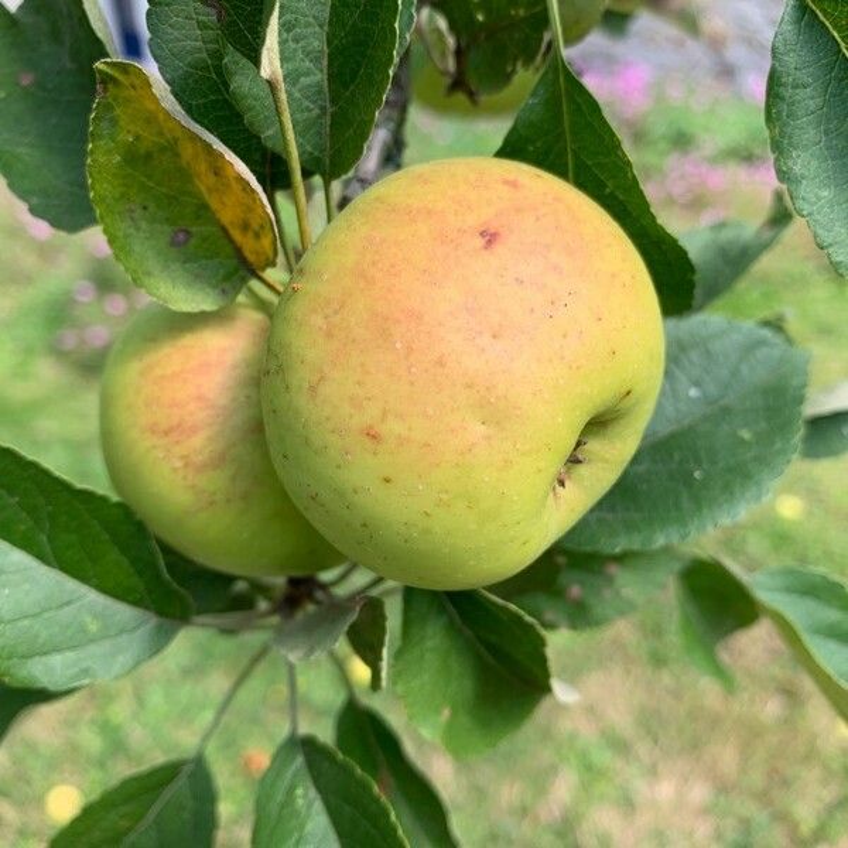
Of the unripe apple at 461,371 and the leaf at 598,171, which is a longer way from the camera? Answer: the leaf
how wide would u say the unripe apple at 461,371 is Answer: 74 millimeters
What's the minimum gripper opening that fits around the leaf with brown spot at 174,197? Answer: 29 millimeters
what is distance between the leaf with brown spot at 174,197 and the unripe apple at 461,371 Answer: 70 millimeters
